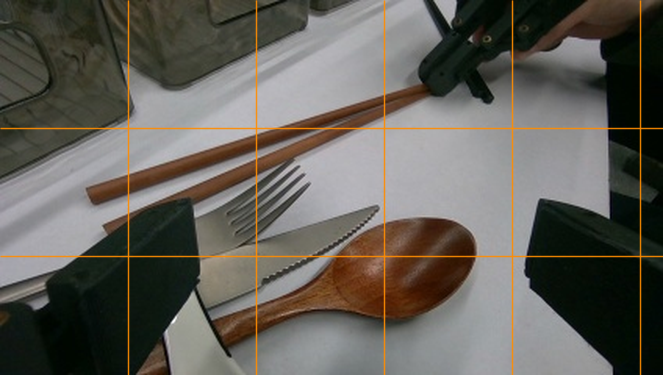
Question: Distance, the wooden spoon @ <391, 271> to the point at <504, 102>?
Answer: ~20.6 centimeters

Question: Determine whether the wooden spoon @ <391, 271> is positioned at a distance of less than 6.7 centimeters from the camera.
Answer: No.

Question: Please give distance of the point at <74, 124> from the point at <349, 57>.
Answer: The distance is about 19.7 centimeters.

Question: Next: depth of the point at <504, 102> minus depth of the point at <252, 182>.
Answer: By about 10.1 centimeters.

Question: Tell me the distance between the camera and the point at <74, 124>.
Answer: About 16.4 centimeters from the camera.

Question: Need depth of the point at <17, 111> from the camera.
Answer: Somewhere near 14.1 centimeters.

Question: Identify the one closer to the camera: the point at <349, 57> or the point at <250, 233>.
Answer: The point at <250, 233>, it seems.

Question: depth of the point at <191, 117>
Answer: 19.7 centimeters or so.

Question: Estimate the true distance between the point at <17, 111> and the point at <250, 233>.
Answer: Just about 11.0 centimeters.

